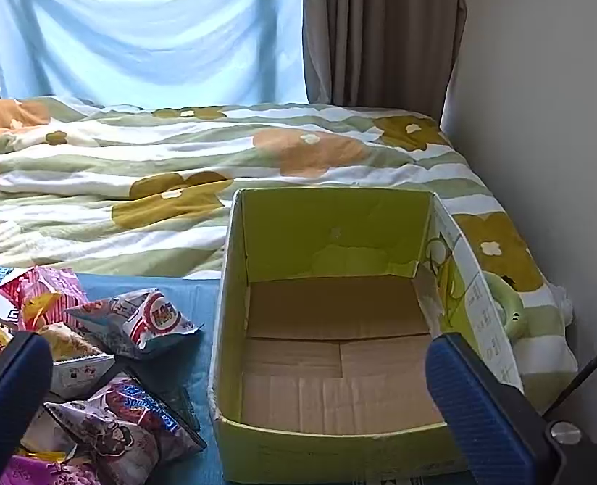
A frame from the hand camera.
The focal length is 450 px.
Q: How much deeper does the green cardboard box at (x=335, y=331) sit in the image than pixel (x=424, y=445)? In cm, please. Digits only.
A: 20.1
Q: Pixel (x=419, y=68) vs pixel (x=303, y=256): is the first one farther from the camera? (Y/N)
A: Y
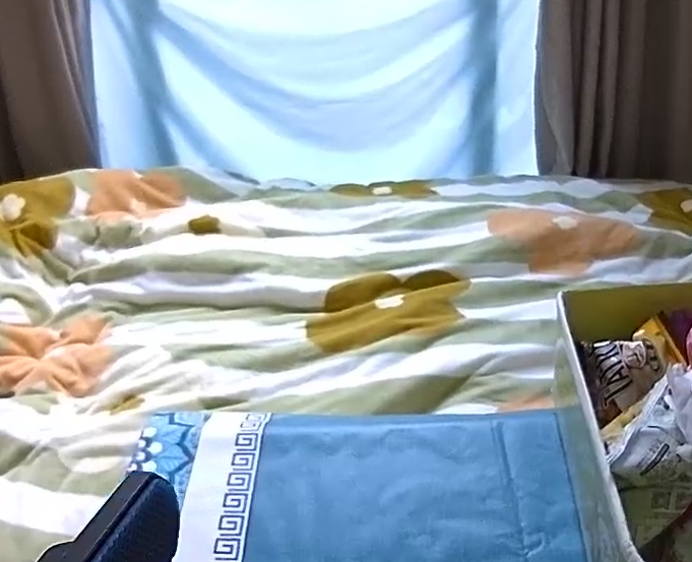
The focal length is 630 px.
Q: How much deeper does pixel (x=304, y=82) sit in the image than pixel (x=123, y=179)? In cm, please. Digits only.
A: 23.8
Q: Pixel (x=149, y=131) vs pixel (x=111, y=522): is the first one farther from the camera? (Y/N)
A: Y
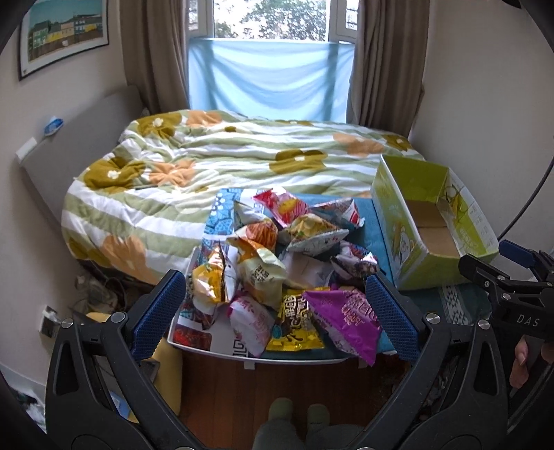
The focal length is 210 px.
Q: How much deeper does pixel (x=390, y=83) sit in the image than the rumpled quilt at (x=208, y=156)? In cm, please. Digits only.
A: 18.9
Q: Pixel (x=383, y=264) vs pixel (x=434, y=182): is the first one farther from the camera? (Y/N)
A: N
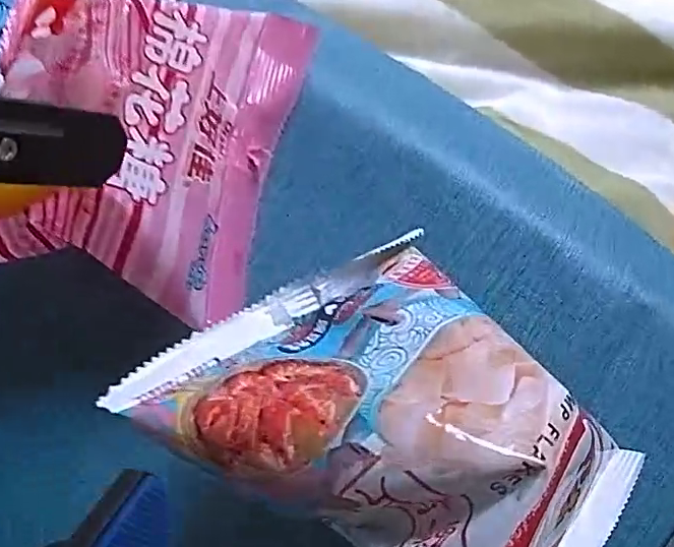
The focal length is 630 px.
Q: The shrimp chip bag at (x=409, y=452) vs pixel (x=294, y=78): is the first one farther from the camera? (Y/N)
A: N
